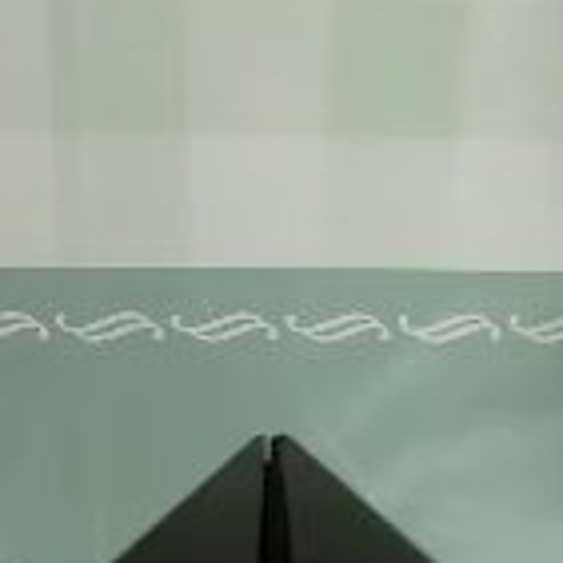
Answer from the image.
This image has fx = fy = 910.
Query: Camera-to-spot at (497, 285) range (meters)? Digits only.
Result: 0.298
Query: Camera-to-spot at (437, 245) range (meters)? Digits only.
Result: 0.293
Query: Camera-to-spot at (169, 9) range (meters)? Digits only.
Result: 0.264
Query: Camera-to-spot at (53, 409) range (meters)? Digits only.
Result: 0.299
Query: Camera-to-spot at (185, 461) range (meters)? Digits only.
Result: 0.309
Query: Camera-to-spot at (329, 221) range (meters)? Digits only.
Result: 0.287
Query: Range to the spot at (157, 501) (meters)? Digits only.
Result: 0.311
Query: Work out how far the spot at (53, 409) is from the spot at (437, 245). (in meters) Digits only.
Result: 0.136
